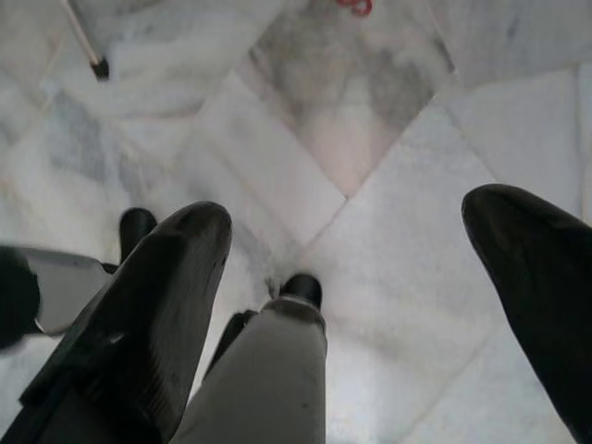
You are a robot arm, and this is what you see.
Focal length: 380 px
farther from camera (the point at 323,181 vs the point at 108,296): the point at 323,181
the point at 134,122 ↔ the point at 340,406 distance: 61.5 centimetres
distance the point at 481,234 to the point at 353,304: 56.0 centimetres
